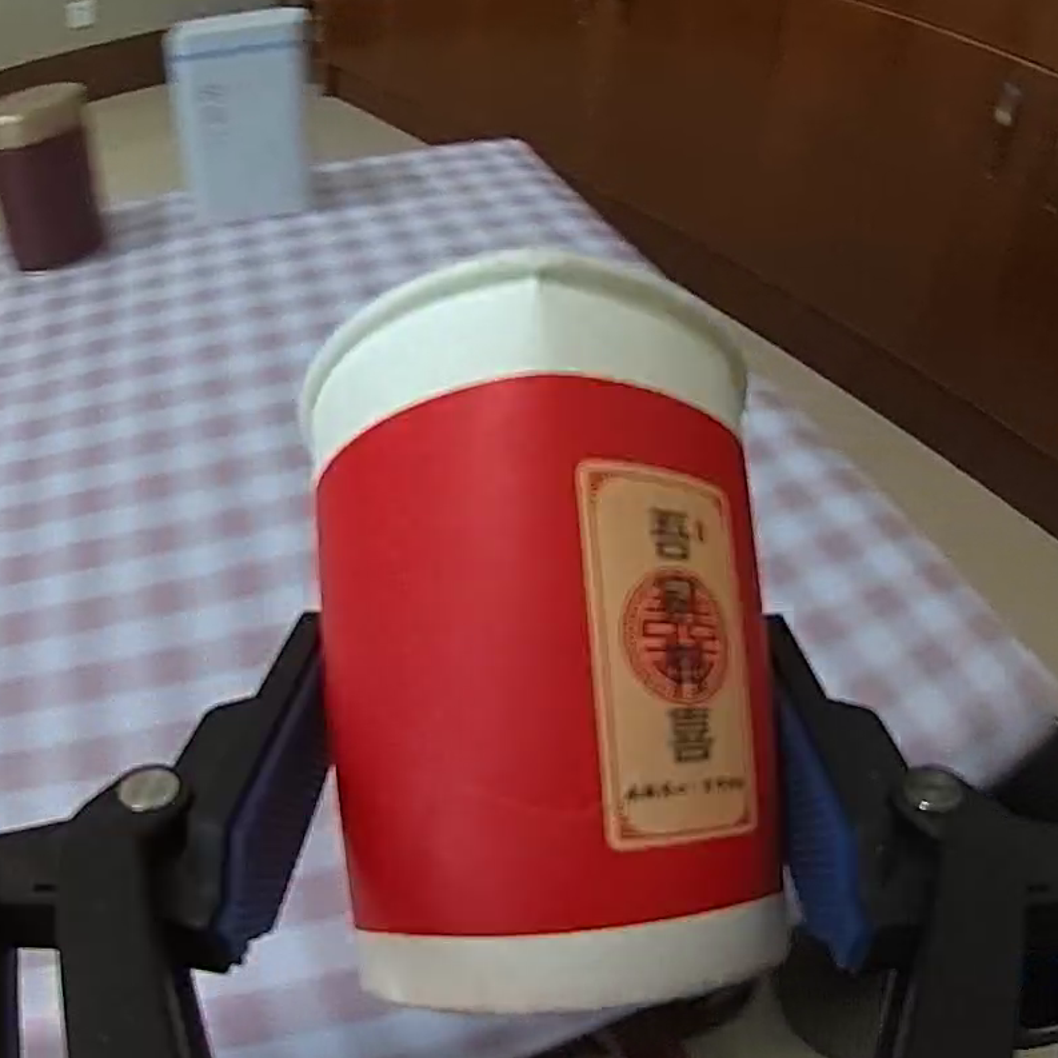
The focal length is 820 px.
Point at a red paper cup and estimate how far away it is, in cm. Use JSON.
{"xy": [547, 702], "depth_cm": 7.5}
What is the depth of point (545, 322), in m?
0.090
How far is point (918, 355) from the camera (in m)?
1.025
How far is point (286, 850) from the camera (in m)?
0.081
